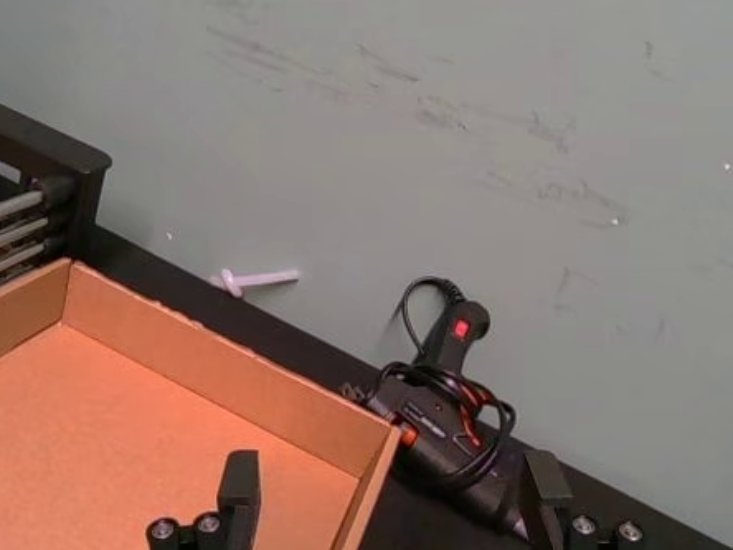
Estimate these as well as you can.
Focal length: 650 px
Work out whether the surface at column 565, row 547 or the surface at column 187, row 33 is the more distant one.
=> surface at column 187, row 33
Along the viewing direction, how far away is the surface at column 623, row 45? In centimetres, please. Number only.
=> 33
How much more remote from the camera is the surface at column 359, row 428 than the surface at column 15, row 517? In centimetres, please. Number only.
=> 8
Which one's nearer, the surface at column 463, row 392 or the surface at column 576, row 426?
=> surface at column 463, row 392
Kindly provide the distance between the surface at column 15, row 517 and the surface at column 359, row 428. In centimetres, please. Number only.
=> 16
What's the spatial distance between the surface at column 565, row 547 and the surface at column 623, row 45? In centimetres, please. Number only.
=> 27
